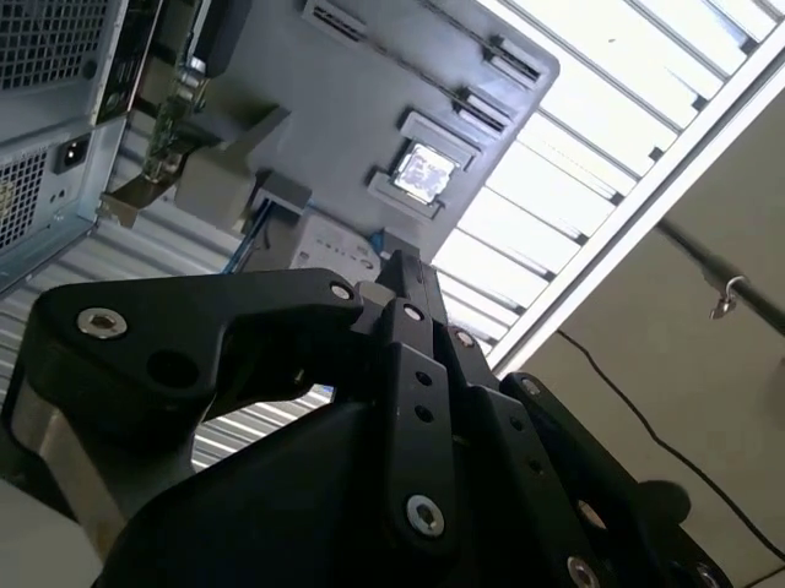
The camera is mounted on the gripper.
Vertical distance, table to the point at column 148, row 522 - 320 millimeters.
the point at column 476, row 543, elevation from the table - 310 millimeters.
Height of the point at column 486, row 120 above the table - 27 millimeters.
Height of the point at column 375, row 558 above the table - 318 millimeters.
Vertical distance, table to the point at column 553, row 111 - 0 millimeters.
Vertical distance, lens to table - 352 millimeters.
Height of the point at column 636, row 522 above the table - 301 millimeters.
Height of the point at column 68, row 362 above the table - 303 millimeters.
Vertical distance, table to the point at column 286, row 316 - 273 millimeters.
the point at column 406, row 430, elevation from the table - 298 millimeters.
